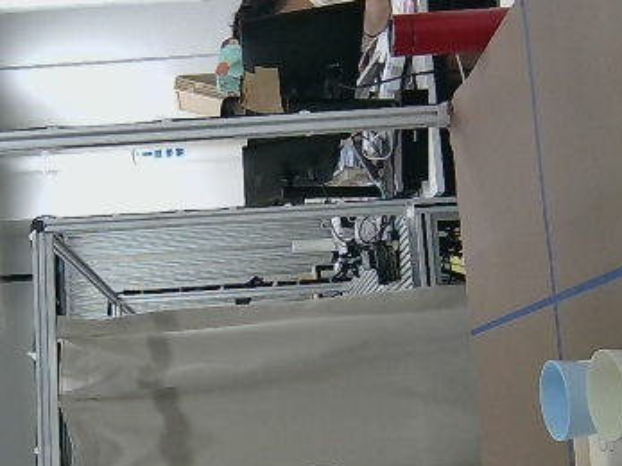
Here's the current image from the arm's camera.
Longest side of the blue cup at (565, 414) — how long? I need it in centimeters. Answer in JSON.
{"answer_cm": 7.1}

